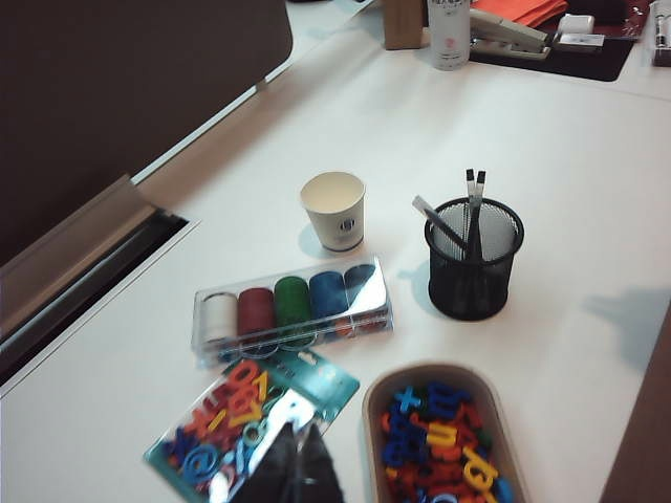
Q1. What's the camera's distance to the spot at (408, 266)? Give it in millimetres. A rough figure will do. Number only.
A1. 557

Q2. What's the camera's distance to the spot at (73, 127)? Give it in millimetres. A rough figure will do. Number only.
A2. 611

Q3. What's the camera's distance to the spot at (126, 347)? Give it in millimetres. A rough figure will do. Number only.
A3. 543

